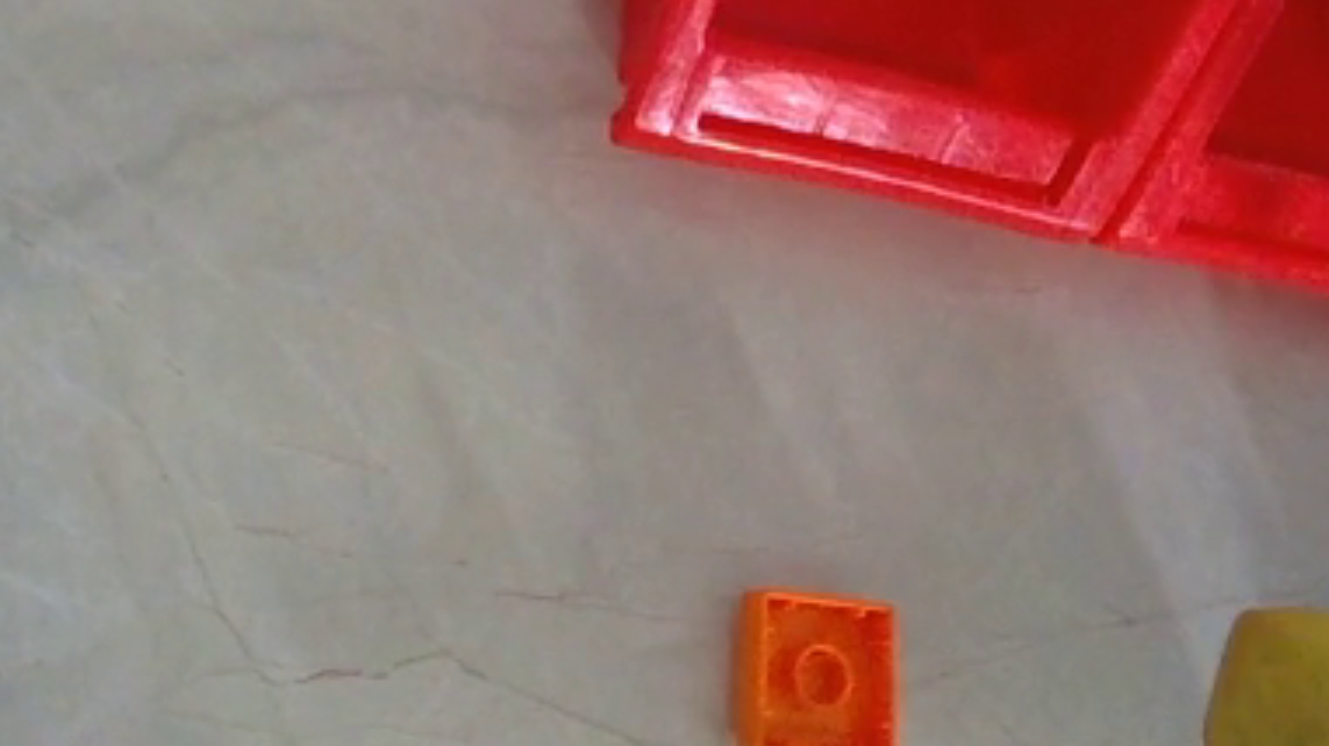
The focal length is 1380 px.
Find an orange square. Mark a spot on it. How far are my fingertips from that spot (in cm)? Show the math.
Where the fingertips would meet: pixel (521, 689), depth ≈ 9.3 cm
Orange square: pixel (821, 657), depth ≈ 28.1 cm
Ahead = object depth - fingertip depth = 28.1 - 9.3 = 18.8 cm
Right of the fingertips ≈ 6.3 cm
Down from the fingertips ≈ 6.5 cm
Distance = √(ahead² + right² + down²) = √(18.8² + 6.3² + 6.5²) = 20.9 cm
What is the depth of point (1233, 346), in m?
0.357
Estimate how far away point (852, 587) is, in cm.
29.9
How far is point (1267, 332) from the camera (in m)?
0.363
